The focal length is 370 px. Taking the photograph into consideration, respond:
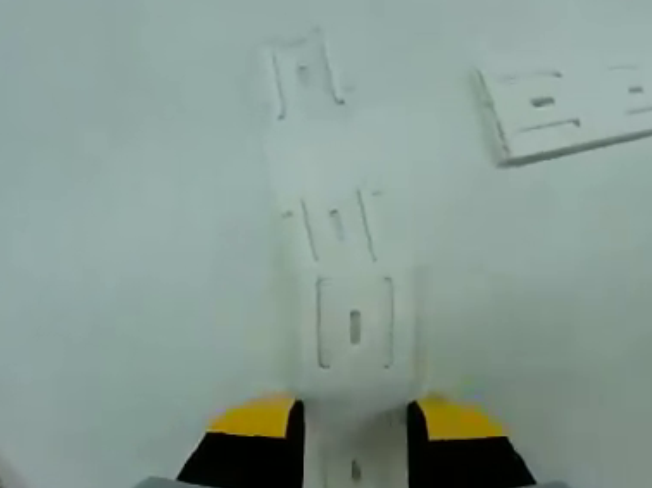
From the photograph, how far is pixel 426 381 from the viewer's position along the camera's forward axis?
130mm

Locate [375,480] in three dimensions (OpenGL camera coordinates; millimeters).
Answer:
(19, -101, -131)

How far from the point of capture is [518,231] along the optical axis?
0.423 feet

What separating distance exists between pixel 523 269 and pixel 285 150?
105 millimetres

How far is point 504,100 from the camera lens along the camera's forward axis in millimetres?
131

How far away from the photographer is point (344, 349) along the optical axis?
13.4cm

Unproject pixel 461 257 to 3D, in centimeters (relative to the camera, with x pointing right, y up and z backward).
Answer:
(5.1, -0.6, -13.1)

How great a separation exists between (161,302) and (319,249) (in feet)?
0.236

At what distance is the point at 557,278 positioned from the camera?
127mm

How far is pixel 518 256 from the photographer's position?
0.129m

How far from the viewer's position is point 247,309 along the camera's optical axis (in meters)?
0.139

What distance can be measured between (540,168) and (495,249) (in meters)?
0.040

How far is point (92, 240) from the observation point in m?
0.147

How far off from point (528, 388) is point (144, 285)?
0.553 feet

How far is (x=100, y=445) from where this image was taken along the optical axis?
0.145 meters

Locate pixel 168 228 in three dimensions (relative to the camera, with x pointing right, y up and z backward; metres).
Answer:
(-0.066, 0.006, -0.143)

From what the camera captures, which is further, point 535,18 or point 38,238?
point 38,238

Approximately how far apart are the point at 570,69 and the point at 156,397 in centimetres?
24.3

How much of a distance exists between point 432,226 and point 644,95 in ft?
0.470
